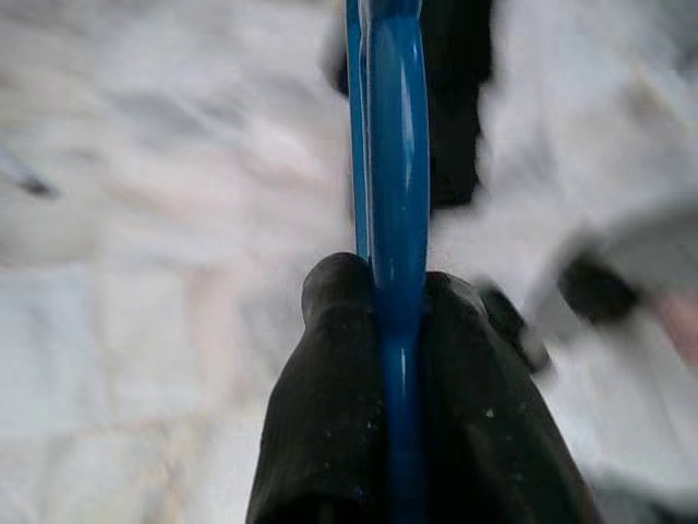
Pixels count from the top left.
Estimate the camera's range to point [381, 135].
A. 4.3 centimetres B. 6.8 centimetres

B

How far is point [129, 164] to point [92, 64]?
A. 22.4 centimetres B. 37.4 centimetres

A

is point [103, 270] closer than 30 centimetres to the camera
A. No B. Yes

A

What distance is there between point [103, 270] and point [149, 331]?
A. 6.6 centimetres B. 14.4 centimetres

B

the camera and point [149, 331] less than 100 centimetres apart?
A. No B. Yes

B

Between point [381, 135] and point [677, 447], how far is it?
A. 101.0 centimetres B. 67.0 centimetres C. 152.2 centimetres D. 44.4 centimetres

A

